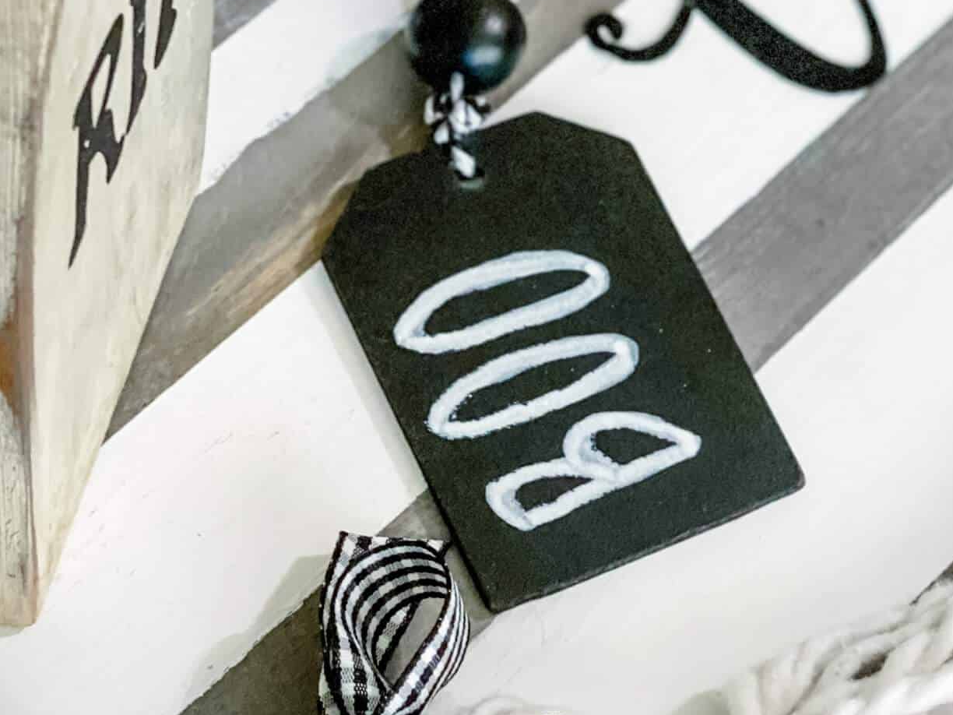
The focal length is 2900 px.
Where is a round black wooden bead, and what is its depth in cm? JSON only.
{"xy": [465, 36], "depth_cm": 47.7}
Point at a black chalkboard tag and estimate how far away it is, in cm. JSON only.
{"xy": [551, 357], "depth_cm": 47.3}
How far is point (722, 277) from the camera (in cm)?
49.1
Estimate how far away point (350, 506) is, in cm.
46.0
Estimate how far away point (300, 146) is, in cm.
48.5
